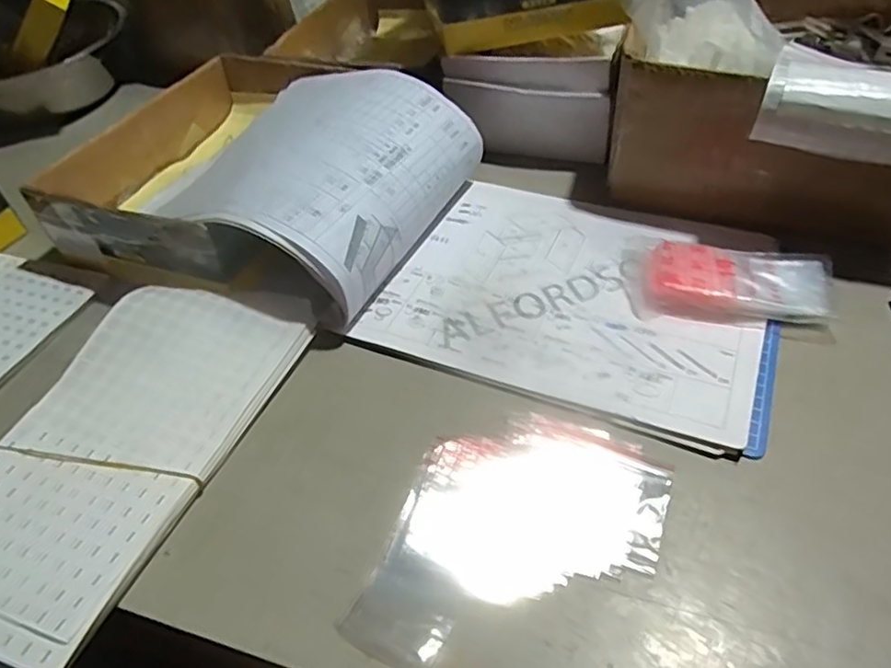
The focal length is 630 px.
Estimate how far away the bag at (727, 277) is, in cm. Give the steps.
Endpoints: (623, 273), (830, 293)
Actual span ≈ 14.8 cm
Span in pixels = √((830 − 623)² + (293 − 273)²) = 208 px
Depth = focal length × actual span / span in pixels = 630 × 14.8 / 208 = 44.8 cm
